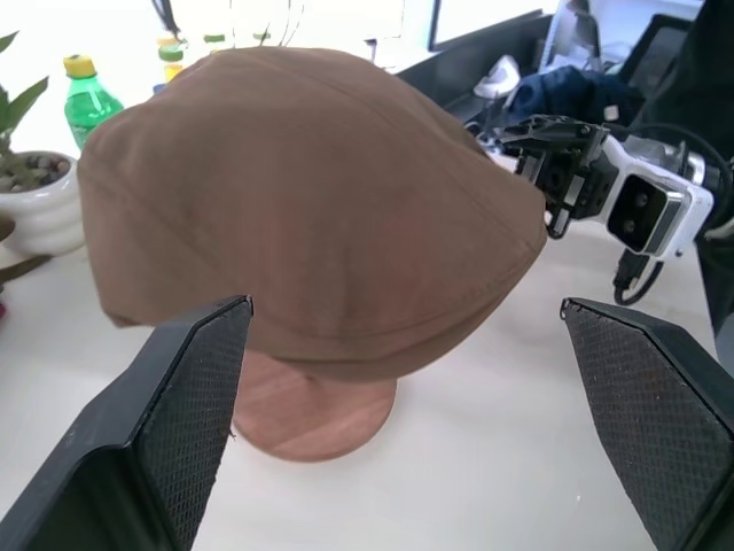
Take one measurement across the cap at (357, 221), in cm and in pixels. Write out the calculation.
Physical span ≈ 21.2 cm
Endpoints: (84, 150), (529, 266)
Apparent span = √((529 - 84)² + (266 - 150)²) = 460 px
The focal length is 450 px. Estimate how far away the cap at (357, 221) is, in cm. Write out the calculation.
Depth = focal length · physical span / apparent span = 450 · 21.2 / 460 = 20.7 cm
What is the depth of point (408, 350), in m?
0.20
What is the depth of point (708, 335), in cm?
43.9
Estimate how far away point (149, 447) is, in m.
0.06
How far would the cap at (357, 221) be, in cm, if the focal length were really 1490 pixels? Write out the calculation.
Depth = focal length · physical span / apparent span = 1490 · 21.2 / 460 = 68.7 cm
